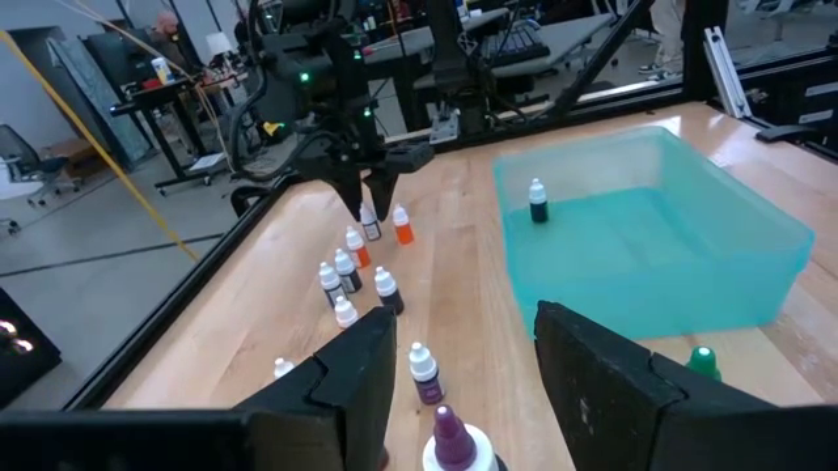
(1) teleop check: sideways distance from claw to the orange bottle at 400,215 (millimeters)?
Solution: Close to 38 mm to the left.
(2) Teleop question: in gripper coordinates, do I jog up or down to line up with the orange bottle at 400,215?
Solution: Shift down.
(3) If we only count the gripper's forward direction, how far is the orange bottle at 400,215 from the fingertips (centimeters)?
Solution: The orange bottle at 400,215: 38.3 cm.
